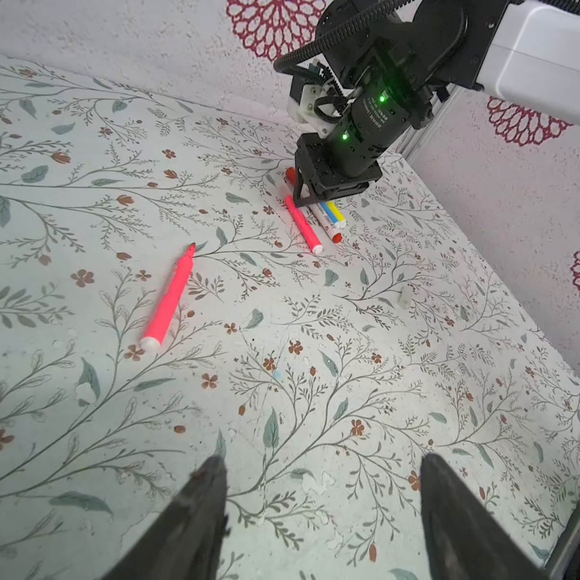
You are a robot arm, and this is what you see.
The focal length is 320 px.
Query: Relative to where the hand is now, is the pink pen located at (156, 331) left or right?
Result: left
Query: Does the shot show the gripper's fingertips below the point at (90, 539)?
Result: Nope
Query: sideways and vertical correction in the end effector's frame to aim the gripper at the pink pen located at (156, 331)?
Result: Left: 13.7 centimeters / down: 6.3 centimeters
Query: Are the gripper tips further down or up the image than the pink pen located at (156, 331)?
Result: Down
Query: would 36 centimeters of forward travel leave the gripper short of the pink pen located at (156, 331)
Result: Nope
